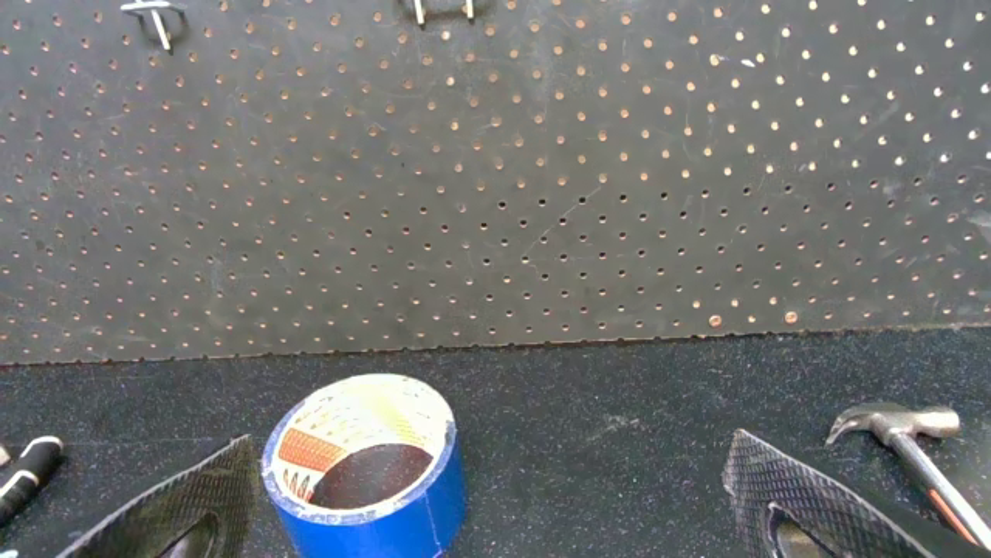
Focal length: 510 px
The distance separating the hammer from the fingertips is twenty-eight centimetres.
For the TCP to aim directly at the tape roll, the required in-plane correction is eight centimetres to the left and sixteen centimetres down.
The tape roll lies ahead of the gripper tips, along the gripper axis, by thirteen centimetres.
